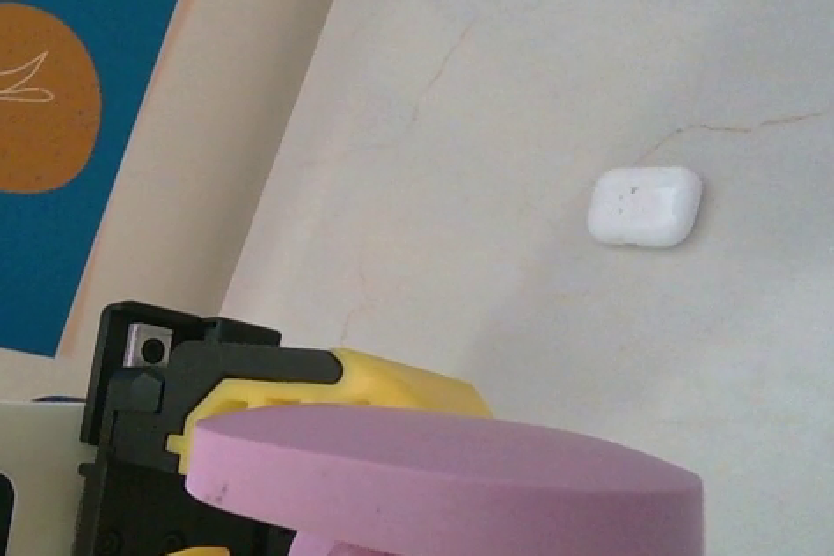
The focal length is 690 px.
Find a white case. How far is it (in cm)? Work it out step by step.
Pixel: (646, 206)
Endpoints: (589, 202), (698, 209)
Span in pixels = sqrt((698 - 589)**2 + (209 - 202)**2) = 109 px
Physical span ~ 5.7 cm
Depth = focal length * physical span / span in pixels = 690 * 5.7 / 109 = 36.1 cm
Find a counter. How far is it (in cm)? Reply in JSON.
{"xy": [548, 53], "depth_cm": 47.4}
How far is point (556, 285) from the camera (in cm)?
42.9
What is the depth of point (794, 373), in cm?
32.2
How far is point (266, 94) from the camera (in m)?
0.745
